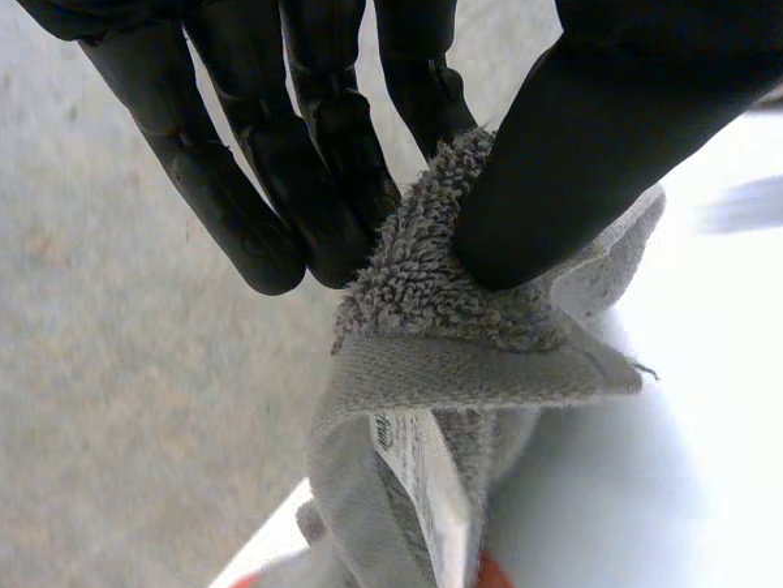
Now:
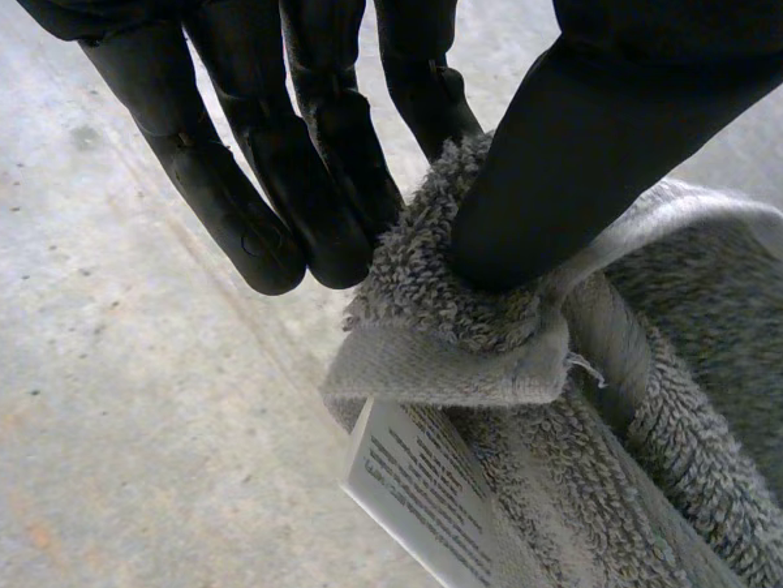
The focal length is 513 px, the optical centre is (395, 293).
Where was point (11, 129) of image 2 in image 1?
out of view
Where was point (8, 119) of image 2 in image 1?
out of view
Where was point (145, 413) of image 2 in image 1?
out of view
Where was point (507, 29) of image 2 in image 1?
out of view
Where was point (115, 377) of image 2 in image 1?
out of view
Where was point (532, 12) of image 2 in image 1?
out of view
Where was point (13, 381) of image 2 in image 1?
out of view
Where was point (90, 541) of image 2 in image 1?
out of view
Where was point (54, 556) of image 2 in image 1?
out of view
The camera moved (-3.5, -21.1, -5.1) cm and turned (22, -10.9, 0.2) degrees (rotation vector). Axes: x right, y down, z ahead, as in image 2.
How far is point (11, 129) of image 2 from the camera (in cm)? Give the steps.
In image 1: out of view, so can't triangulate
Estimated depth: about 75.1 cm
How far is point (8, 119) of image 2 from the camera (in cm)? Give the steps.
In image 1: out of view, so can't triangulate
Estimated depth: about 75.6 cm
